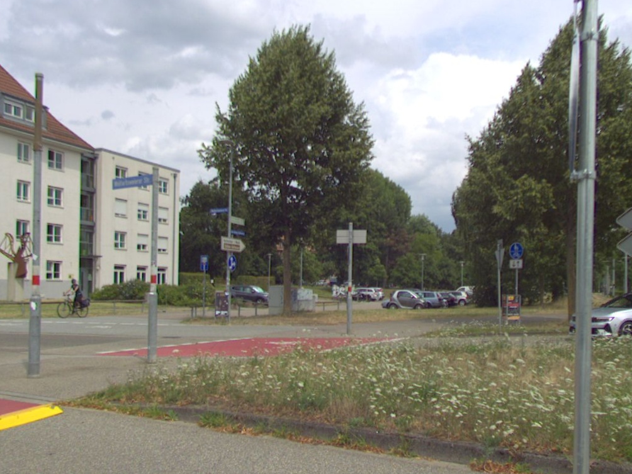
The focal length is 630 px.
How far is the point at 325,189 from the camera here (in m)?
25.6

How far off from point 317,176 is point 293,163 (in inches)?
117

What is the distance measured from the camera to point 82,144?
4949 cm

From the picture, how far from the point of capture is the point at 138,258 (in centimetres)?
5569

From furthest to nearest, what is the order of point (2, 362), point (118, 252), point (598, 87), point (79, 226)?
point (118, 252) → point (79, 226) → point (2, 362) → point (598, 87)

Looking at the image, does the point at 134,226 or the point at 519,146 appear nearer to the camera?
the point at 519,146

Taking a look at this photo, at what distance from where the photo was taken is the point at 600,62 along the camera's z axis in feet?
7.45

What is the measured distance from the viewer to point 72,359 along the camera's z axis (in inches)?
452

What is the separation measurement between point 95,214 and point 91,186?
2435mm

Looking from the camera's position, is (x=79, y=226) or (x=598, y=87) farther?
(x=79, y=226)

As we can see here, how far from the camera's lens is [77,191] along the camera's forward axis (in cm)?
4931

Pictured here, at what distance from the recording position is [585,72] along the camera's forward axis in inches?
88.8

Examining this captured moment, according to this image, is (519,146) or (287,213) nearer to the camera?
(519,146)

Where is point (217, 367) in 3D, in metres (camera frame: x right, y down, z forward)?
(-1.42, 1.84, 8.98)

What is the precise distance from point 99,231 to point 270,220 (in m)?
29.3

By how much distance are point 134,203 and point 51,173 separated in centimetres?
930

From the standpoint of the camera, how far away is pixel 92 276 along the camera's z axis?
51.4 metres

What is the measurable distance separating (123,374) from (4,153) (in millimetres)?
39259

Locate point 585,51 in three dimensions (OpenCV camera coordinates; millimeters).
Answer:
(941, -628, 2231)

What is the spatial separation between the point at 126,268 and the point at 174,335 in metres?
37.3

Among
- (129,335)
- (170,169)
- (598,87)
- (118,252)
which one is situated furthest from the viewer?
(170,169)

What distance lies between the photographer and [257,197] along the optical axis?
2646cm

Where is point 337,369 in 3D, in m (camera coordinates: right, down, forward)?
(0.29, 1.79, 8.63)
